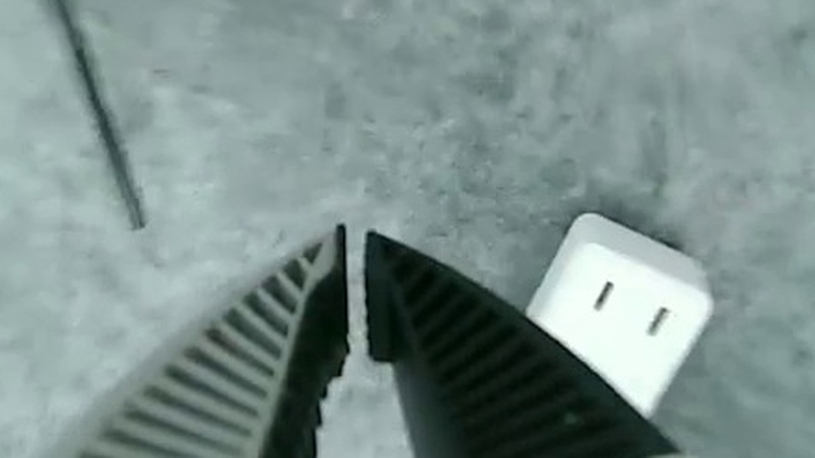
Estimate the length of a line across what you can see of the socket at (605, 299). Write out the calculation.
Real size ≈ 3.1 cm
Endpoints: (551, 266), (689, 349)
Size in pixels = √((689 − 551)² + (349 − 266)²) = 161 px
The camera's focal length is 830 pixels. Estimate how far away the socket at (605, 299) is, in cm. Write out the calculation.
Distance = focal length × real size ÷ size in pixels = 830 × 3.1 ÷ 161 = 16.0 cm
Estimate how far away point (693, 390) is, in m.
0.193
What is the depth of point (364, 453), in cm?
20.9
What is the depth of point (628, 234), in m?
0.175
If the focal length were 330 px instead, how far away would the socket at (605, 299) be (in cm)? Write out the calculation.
Distance = focal length × real size ÷ size in pixels = 330 × 3.1 ÷ 161 = 6.4 cm
